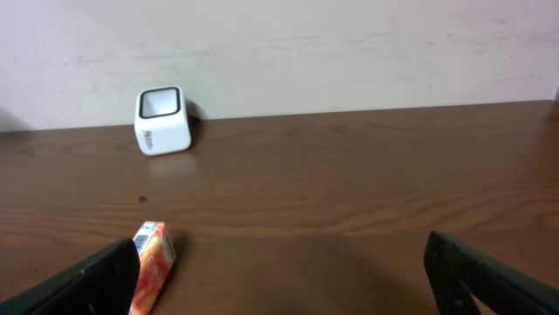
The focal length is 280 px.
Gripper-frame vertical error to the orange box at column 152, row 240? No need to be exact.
Shift 4 inches down.
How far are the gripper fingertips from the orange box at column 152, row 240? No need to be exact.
About 8 inches from the orange box.
